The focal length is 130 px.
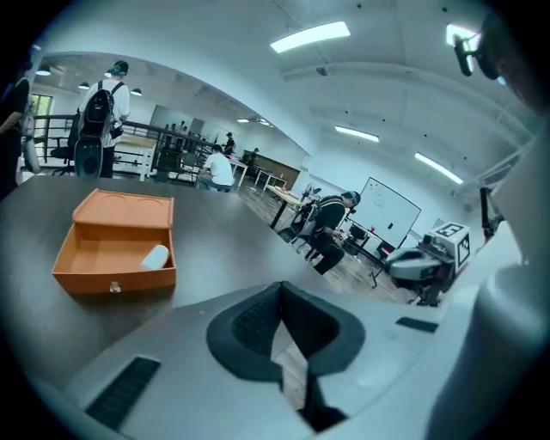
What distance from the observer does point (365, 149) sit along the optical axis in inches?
148.53

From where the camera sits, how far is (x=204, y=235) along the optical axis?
390mm

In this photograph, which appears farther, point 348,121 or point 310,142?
point 310,142

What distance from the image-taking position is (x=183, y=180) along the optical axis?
253.5 centimetres

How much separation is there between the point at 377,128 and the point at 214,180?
14.278ft

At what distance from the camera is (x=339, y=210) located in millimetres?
1483

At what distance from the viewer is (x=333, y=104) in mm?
2815

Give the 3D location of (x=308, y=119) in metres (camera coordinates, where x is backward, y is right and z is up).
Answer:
(-3.977, 1.151, 3.607)

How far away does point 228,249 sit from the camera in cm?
38.6

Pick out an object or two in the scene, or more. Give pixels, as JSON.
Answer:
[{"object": "small knob", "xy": [114, 288]}, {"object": "open tray", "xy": [104, 255]}, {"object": "lid", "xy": [125, 209]}]

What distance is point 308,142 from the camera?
452.6 cm

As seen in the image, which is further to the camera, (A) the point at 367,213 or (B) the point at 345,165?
(B) the point at 345,165

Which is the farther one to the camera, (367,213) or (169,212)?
(367,213)

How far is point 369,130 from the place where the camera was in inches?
114.80

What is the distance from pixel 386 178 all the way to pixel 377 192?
2198 mm

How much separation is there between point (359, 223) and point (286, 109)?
3.85 m

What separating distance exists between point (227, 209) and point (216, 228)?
18.6 centimetres

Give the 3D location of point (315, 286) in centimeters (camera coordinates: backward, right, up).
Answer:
(-40.3, 13.4, -23.3)
